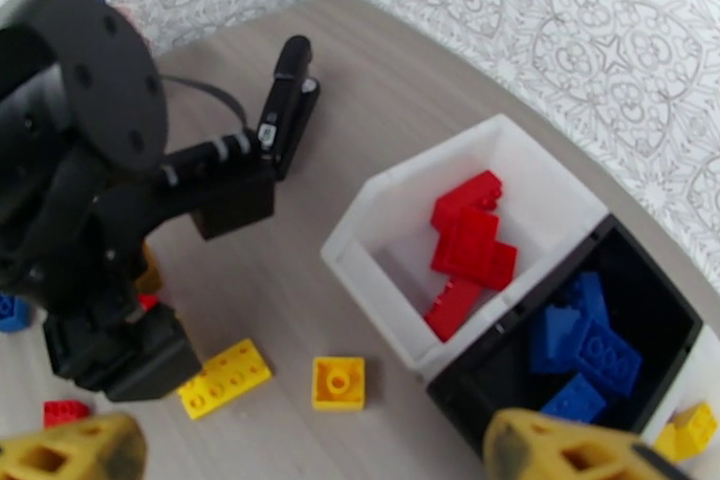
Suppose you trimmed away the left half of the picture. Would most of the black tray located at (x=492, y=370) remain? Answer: yes
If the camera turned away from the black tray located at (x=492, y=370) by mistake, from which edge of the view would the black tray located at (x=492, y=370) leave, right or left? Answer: right
